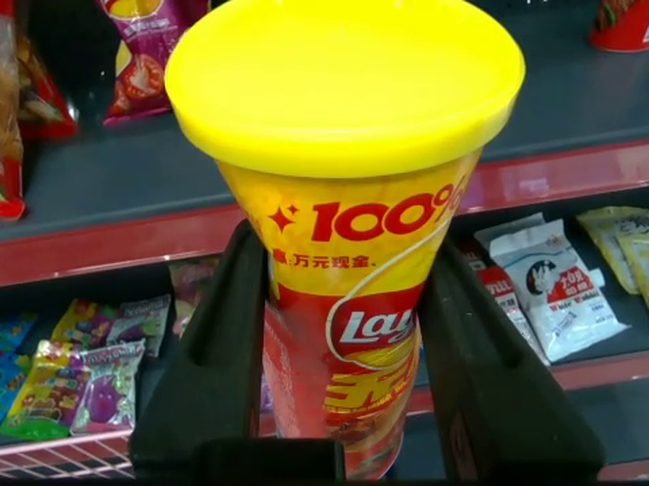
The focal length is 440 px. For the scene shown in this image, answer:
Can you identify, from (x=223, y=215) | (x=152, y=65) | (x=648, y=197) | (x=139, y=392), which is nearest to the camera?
(x=223, y=215)

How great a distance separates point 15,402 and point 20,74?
0.543 meters

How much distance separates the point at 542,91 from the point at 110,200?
41.5 centimetres

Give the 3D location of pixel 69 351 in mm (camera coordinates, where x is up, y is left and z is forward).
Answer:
(-194, 451, 751)

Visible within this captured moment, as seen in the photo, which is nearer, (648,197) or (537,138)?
(537,138)

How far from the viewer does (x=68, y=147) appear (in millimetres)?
468

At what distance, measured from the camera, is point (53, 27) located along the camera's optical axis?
0.523 metres

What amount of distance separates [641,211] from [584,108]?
59.6cm

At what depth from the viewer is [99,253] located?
1.204 feet

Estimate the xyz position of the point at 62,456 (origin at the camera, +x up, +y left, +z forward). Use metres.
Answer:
(-0.340, 0.414, 0.666)

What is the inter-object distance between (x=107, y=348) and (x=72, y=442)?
148 millimetres

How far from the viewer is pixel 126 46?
1.503ft

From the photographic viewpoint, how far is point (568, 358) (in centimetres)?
68.1

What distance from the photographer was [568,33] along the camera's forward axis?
523 mm

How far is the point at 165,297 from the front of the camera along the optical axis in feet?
2.696

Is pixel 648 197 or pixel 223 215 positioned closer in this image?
pixel 223 215

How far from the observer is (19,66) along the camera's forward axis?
462 millimetres

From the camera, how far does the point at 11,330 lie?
0.812 metres

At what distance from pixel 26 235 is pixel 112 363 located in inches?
16.15

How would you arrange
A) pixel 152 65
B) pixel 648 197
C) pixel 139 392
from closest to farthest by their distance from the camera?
pixel 152 65 < pixel 139 392 < pixel 648 197

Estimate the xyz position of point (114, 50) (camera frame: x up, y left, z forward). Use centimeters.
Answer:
(24.5, 26.8, 54.9)

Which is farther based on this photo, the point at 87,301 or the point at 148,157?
the point at 87,301

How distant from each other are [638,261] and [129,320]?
0.905 meters
